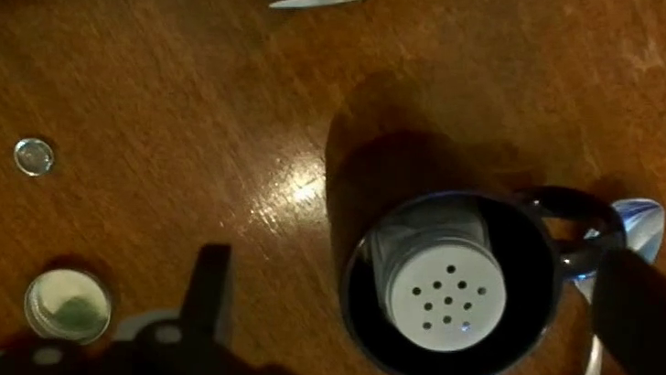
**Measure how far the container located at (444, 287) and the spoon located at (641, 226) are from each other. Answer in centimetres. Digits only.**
14.1

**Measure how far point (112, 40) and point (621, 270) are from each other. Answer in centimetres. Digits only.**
24.3

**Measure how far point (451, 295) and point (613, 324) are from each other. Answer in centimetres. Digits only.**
8.1

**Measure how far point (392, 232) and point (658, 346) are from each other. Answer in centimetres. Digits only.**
11.3

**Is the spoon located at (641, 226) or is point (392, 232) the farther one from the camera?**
spoon located at (641, 226)

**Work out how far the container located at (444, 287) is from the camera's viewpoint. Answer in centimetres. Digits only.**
23.1

